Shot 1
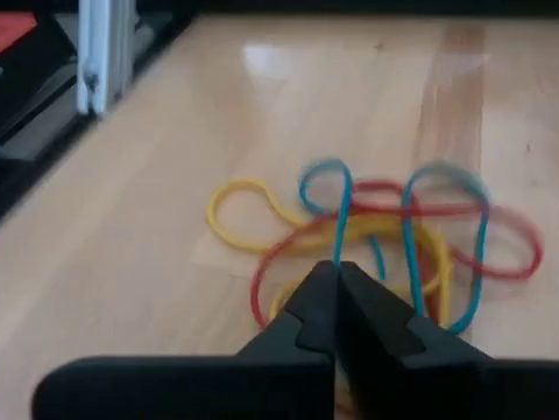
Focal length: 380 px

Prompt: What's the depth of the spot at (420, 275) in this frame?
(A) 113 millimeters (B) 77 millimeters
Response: (A)

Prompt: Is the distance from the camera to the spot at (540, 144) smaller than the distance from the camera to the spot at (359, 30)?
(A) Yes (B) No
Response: (A)

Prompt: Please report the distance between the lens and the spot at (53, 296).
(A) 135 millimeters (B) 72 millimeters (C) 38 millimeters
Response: (A)

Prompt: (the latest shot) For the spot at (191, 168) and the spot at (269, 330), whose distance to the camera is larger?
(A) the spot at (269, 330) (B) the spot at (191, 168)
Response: (B)

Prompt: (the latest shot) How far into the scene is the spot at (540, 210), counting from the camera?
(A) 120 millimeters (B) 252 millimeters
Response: (A)

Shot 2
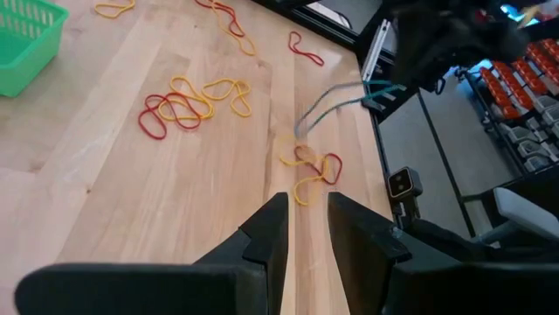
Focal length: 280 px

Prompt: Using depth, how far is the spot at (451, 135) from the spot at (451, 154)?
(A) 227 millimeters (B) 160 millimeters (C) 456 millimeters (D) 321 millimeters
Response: (D)

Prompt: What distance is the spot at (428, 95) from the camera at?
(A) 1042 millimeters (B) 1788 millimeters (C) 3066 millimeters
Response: (C)

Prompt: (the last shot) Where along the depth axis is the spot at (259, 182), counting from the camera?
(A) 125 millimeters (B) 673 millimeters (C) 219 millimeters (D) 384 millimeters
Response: (D)

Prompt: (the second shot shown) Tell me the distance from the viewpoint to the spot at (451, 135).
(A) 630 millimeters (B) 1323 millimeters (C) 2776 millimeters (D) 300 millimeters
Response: (C)

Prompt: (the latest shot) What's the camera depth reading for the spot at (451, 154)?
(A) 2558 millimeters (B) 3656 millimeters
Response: (A)

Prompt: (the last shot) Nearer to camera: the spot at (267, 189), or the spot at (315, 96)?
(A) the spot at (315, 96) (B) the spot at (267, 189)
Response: (B)

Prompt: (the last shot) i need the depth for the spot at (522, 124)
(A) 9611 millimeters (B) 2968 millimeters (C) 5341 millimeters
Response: (B)

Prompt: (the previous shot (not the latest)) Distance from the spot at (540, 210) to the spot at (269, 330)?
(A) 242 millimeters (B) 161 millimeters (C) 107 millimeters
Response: (C)

